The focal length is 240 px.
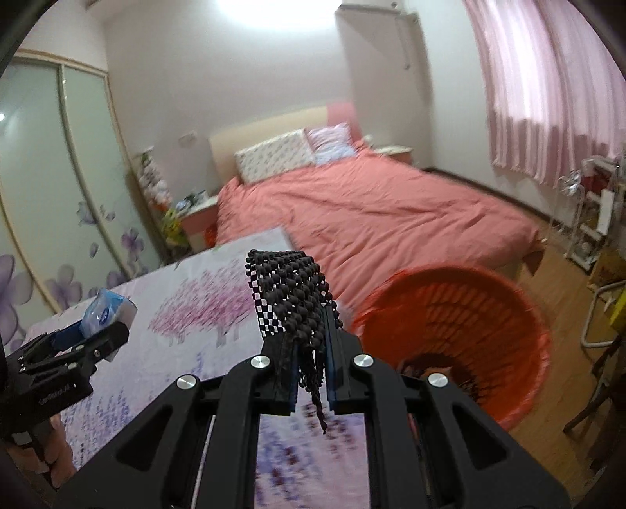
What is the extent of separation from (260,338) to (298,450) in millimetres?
156

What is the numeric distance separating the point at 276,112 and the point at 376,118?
1124 millimetres

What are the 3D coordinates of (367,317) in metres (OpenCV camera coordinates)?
(0.068, 0.079, 0.297)

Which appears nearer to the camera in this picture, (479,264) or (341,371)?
(341,371)

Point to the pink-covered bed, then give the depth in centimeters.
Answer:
[372, 207], 116.7 centimeters

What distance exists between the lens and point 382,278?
0.702 meters

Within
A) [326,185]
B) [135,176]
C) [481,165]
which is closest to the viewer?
[326,185]

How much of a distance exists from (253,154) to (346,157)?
84.5 centimetres

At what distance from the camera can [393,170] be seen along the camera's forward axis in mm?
1609

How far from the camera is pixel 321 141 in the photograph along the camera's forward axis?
209.7 cm

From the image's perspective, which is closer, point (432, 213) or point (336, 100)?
point (432, 213)

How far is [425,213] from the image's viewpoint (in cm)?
99.3

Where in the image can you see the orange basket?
(520,325)

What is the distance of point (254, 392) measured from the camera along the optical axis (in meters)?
0.064

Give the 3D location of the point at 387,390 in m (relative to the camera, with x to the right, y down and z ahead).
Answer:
(0.022, 0.040, 0.061)

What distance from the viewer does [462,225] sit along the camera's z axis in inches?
33.01

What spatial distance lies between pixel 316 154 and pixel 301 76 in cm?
86.8

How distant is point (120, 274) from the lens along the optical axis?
136.7cm

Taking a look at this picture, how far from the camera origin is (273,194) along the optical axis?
65.35 inches
